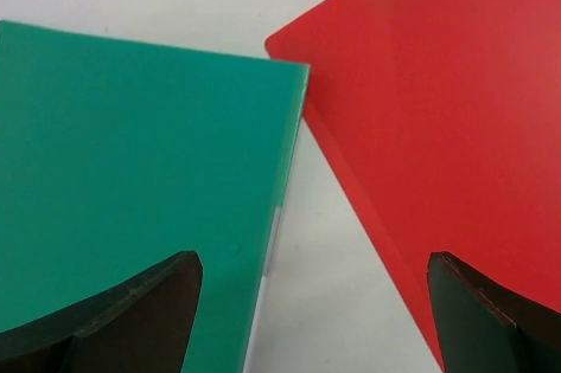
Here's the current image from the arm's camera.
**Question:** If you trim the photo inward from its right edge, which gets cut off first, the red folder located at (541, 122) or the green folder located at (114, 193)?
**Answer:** the red folder

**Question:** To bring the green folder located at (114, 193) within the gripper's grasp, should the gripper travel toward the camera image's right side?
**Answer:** no

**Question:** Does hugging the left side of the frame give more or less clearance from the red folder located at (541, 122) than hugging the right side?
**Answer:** more

